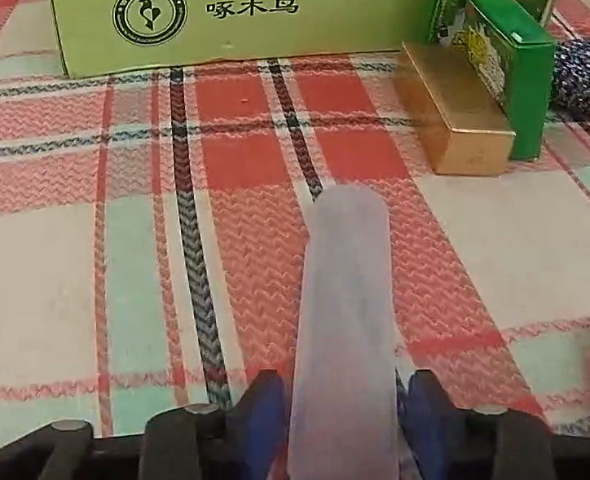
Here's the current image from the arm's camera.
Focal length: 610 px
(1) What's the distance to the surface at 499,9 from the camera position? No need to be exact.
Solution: 24 centimeters or so.
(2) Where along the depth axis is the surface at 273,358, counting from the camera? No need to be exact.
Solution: The depth is 18 centimeters.
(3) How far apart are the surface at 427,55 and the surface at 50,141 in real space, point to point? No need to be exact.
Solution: About 18 centimeters apart.
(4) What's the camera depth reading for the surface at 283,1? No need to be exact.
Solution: Looks like 28 centimeters.
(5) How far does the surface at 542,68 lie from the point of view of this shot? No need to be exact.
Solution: Estimated at 23 centimeters.
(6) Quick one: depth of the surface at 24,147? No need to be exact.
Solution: The camera is 25 centimeters from the surface at 24,147.
